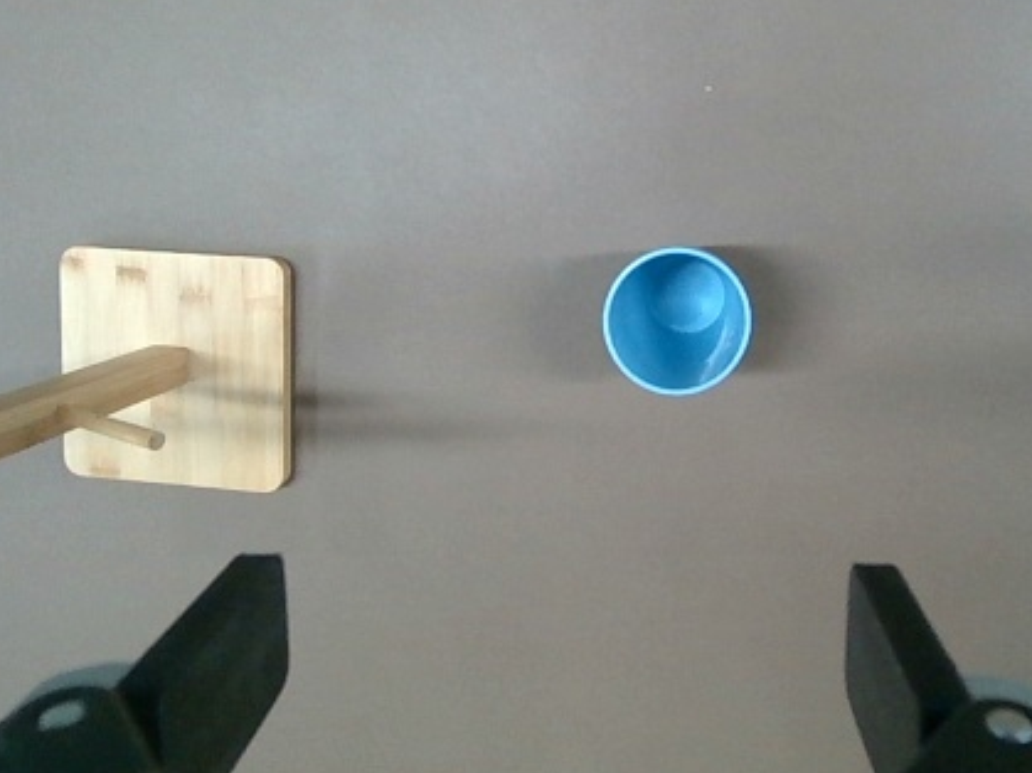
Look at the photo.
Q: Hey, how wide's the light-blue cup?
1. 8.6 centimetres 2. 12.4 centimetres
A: 1.
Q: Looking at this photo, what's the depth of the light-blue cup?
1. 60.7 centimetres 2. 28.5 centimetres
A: 1.
